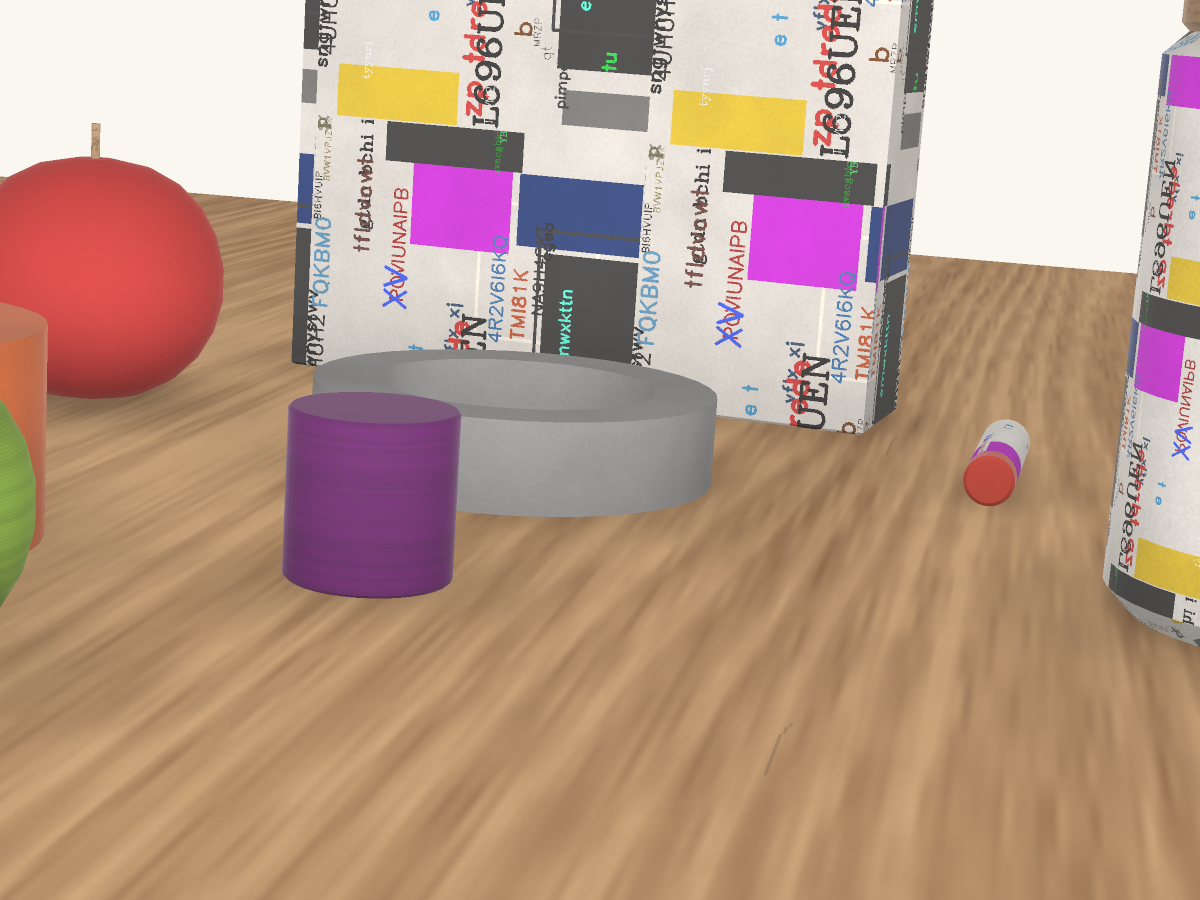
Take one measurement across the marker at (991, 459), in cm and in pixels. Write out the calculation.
Actual size ≈ 1.3 cm
Edges: (975, 451), (1019, 473)
Size in the image = √((1019 - 975)² + (473 - 451)²) = 49 px
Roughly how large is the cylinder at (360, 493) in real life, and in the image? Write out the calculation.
Actual size ≈ 3.6 cm
Edges: (285, 490), (456, 499)
Size in the image = √((456 - 285)² + (499 - 490)²) = 171 px
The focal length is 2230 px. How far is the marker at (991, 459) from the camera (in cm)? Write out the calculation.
Distance from the camera = focal length × actual size / size in the image = 2230 × 1.3 / 49 = 59.2 cm
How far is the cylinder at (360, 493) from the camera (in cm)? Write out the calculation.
Distance from the camera = focal length × actual size / size in the image = 2230 × 3.6 / 171 = 46.9 cm
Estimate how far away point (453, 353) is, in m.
0.644
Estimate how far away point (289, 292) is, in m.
0.920
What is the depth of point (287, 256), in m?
1.038
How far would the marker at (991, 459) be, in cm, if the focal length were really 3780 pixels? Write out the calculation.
Distance from the camera = focal length × actual size / size in the image = 3780 × 1.3 / 49 = 100.3 cm
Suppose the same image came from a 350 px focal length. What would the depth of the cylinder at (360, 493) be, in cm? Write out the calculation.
Distance from the camera = focal length × actual size / size in the image = 350 × 3.6 / 171 = 7.4 cm
